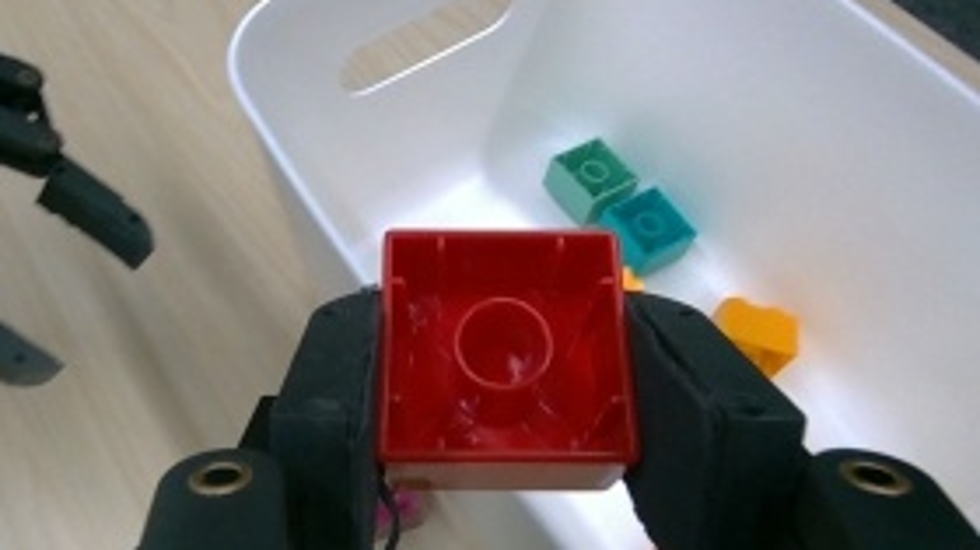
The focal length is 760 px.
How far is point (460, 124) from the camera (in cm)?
35.8
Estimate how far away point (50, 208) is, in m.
0.25
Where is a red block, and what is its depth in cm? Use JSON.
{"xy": [509, 355], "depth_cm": 9.5}
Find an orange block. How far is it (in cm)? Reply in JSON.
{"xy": [757, 334], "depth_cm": 31.1}
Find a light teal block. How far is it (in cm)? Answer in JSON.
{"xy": [593, 176], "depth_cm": 36.7}
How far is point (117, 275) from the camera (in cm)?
37.0
